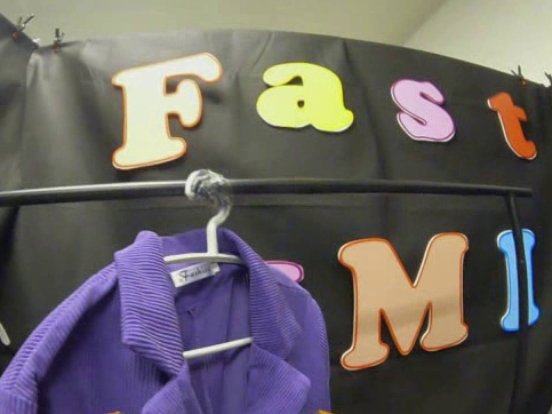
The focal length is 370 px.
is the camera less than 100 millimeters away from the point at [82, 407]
no
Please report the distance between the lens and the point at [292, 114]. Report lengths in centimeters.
80.4
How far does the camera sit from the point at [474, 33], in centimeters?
154.1
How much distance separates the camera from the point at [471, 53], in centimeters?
159.2
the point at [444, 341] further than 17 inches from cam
yes
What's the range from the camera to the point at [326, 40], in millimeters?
934
